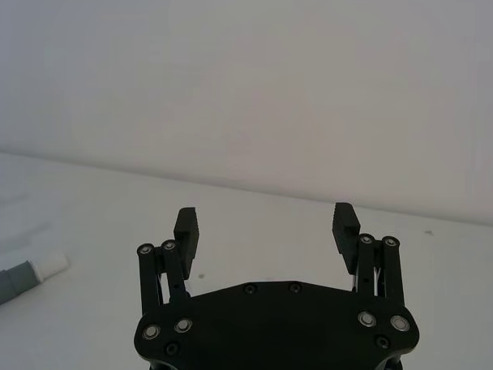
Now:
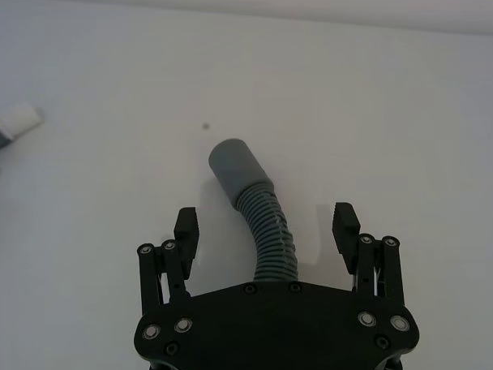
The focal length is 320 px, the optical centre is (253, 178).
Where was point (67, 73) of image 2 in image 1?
[92, 226]
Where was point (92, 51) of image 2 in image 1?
[113, 210]
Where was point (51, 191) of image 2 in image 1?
[71, 327]
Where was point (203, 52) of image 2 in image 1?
[200, 217]
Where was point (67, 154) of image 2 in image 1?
[88, 295]
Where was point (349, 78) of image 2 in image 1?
[307, 243]
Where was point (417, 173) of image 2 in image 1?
hidden
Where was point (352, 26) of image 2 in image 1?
[309, 203]
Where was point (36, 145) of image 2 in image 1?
[62, 286]
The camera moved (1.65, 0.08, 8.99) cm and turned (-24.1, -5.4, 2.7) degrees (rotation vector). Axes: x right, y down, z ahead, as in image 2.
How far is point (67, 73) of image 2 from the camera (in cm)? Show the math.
In image 1: (92, 226)
Lens distortion: small
With the camera's turn undone = (92, 226) rotated by (24.1, 5.4, -2.7) degrees = (125, 97)
Disparity in x = 125 - 67 = 58 px
Pixels from centre = 125 - 253 = -128 px
Depth = (focal length × move right - pixels from centre × move ahead) / disparity = (320 × 1.65 - (-128) × 8.99) / 58 = (528 - (-1150.72)) / 58 = 1678.72 / 58 = 28.9 cm
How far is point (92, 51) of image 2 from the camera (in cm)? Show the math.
In image 1: (113, 210)
Lens distortion: small
With the camera's turn undone = (113, 210) rotated by (24.1, 5.4, -2.7) degrees = (141, 79)
Disparity in x = 141 - 92 = 49 px
Pixels from centre = 141 - 253 = -112 px
Depth = (focal length × move right - pixels from centre × move ahead) / disparity = (320 × 1.65 - (-112) × 8.99) / 49 = (528 - (-1006.88)) / 49 = 1534.88 / 49 = 31.3 cm
